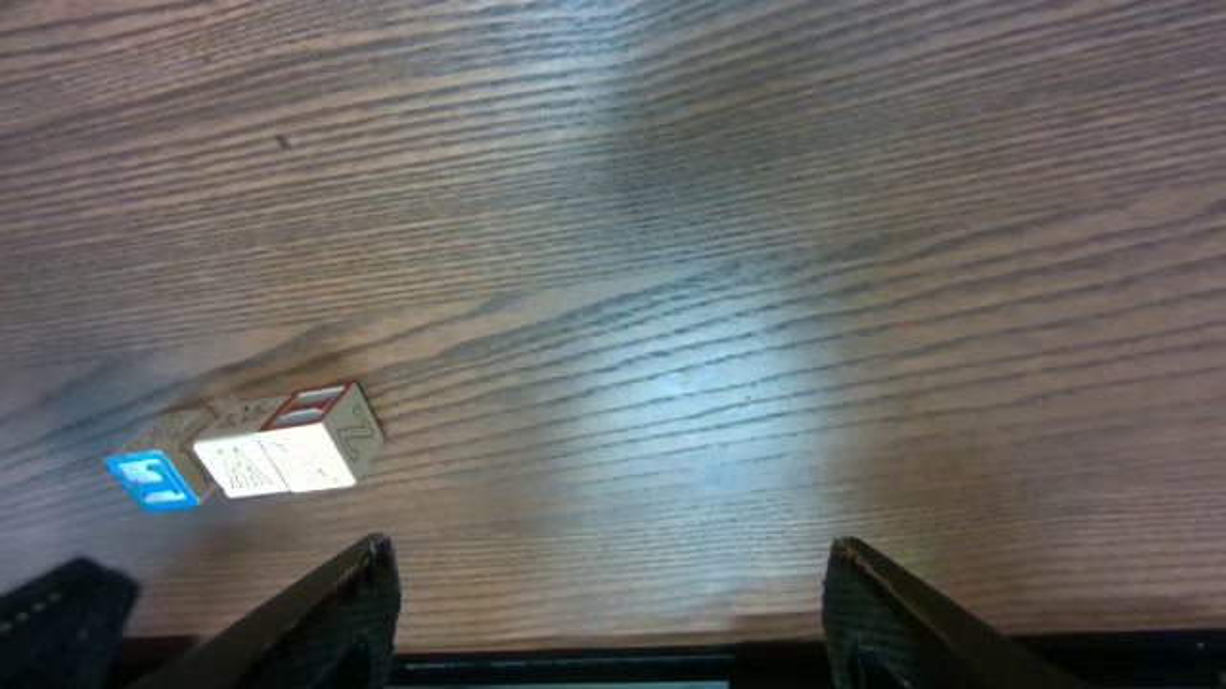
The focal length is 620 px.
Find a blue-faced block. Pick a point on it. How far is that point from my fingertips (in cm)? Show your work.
Where the fingertips would meet: pixel (606, 570), depth ≈ 9.5 cm
Blue-faced block: pixel (156, 467), depth ≈ 25.3 cm
Forward = object depth − fingertip depth = 25.3 − 9.5 = 15.8 cm
Right of the fingertips ≈ -18.5 cm
Down from the fingertips ≈ 1.7 cm
Straight-line distance = √(forward² + right² + down²) = √(15.8² + (-18.5)² + 1.7²) = 24.4 cm
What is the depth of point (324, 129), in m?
0.203
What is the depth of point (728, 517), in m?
0.267
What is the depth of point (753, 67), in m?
0.179
